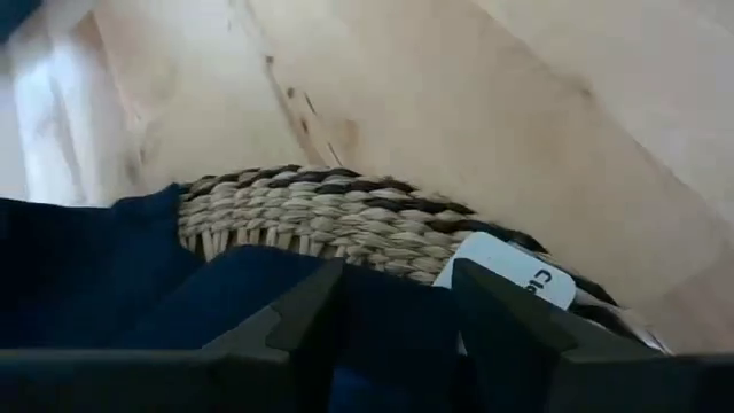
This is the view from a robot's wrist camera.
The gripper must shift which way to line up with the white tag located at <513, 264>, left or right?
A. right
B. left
A
